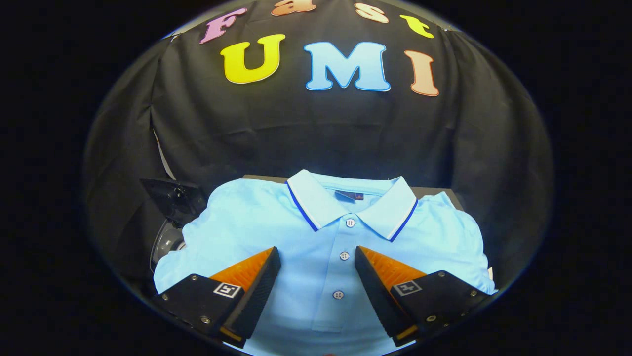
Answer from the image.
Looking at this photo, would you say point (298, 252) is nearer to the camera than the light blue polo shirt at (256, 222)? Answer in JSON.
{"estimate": true}
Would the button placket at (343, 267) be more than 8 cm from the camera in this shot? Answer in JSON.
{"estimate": true}
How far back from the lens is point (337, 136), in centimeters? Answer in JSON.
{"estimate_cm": 71.4}
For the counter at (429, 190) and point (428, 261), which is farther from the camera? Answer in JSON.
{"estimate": "counter at (429, 190)"}
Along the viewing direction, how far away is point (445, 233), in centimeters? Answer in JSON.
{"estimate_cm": 13.7}
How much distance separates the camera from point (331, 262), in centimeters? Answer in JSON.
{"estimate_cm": 13.0}
